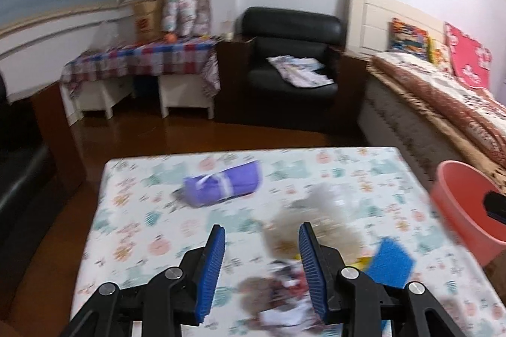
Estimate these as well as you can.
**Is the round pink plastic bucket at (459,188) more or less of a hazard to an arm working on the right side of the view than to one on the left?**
more

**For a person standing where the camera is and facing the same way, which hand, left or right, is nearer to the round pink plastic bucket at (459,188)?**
right

